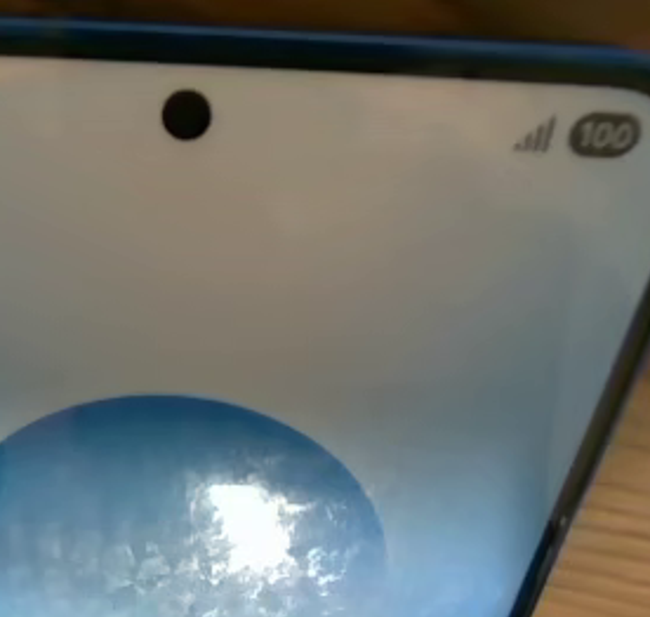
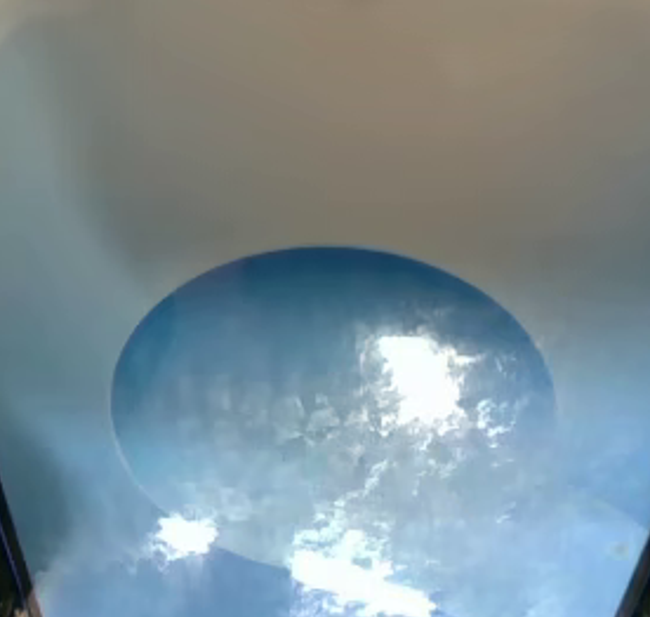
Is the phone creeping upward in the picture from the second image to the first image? No
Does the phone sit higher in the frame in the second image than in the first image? Yes
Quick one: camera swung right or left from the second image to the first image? Right
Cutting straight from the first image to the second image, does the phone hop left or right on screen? Right
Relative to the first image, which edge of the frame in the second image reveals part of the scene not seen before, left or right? Left
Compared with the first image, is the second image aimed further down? Yes
